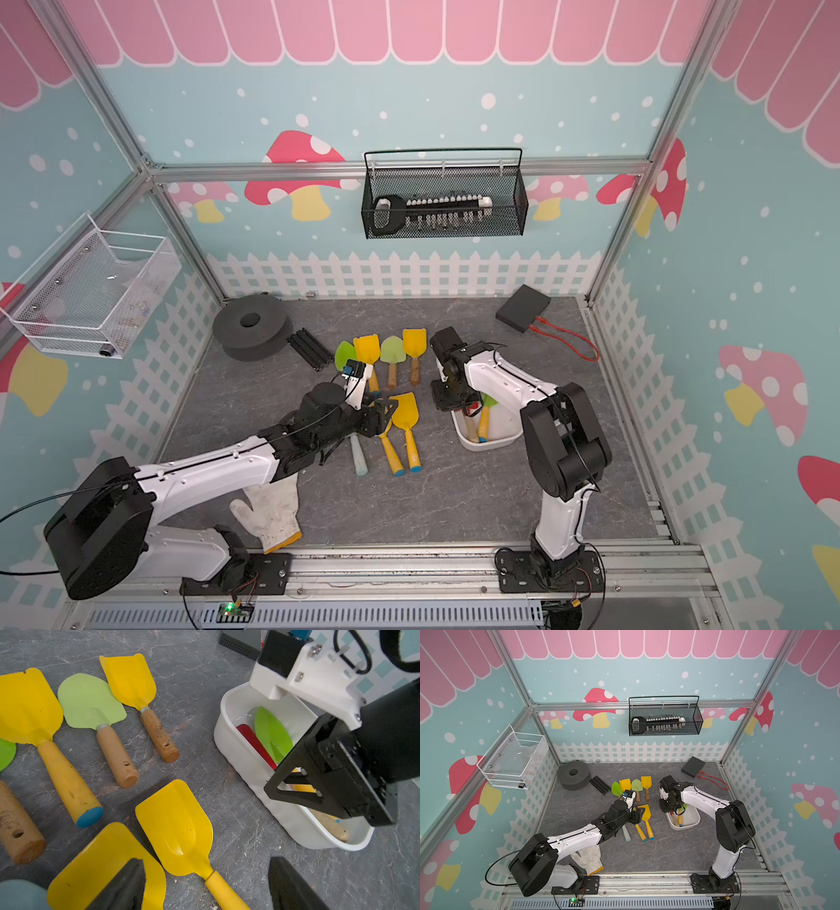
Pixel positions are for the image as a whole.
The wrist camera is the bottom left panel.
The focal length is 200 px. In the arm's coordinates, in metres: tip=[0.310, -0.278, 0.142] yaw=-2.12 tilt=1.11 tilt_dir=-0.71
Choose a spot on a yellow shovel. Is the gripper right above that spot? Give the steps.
Yellow shovel: pixel (175, 826)
Going straight down, the gripper lands at: (164, 888)
Error right in the picture: about 0.005 m
Error up in the picture: about 0.055 m
Picture right, in the arm's axes = (cos(yaw), sin(yaw)) = (cos(-2.12), sin(-2.12)) = (-0.522, -0.853)
Picture up, in the arm's axes = (-sin(yaw), cos(yaw)) = (0.853, -0.522)
Move = error right * picture right + error up * picture up = 0.005 * (-0.522, -0.853) + 0.055 * (0.853, -0.522) = (0.044, -0.033) m
Target = tip + move = (0.310, -0.278) + (0.044, -0.033) = (0.354, -0.311) m
Distance to move = sqrt(0.044^2 + (-0.033)^2) = 0.055 m
Lined up (within 0.02 m)? 0.055 >= 0.02, so no
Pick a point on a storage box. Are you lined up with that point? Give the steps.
Storage box: pixel (240, 770)
Going straight down, the gripper lands at: (164, 888)
Error right in the picture: about 0.093 m
Error up in the picture: about 0.138 m
Picture right, in the arm's axes = (cos(yaw), sin(yaw)) = (cos(-2.12), sin(-2.12)) = (-0.522, -0.853)
Picture up, in the arm's axes = (-sin(yaw), cos(yaw)) = (0.853, -0.522)
Move = error right * picture right + error up * picture up = 0.093 * (-0.522, -0.853) + 0.138 * (0.853, -0.522) = (0.069, -0.151) m
Target = tip + move = (0.310, -0.278) + (0.069, -0.151) = (0.379, -0.429) m
Distance to move = sqrt(0.069^2 + (-0.151)^2) = 0.166 m
Lined up (within 0.02 m)? 0.166 >= 0.02, so no
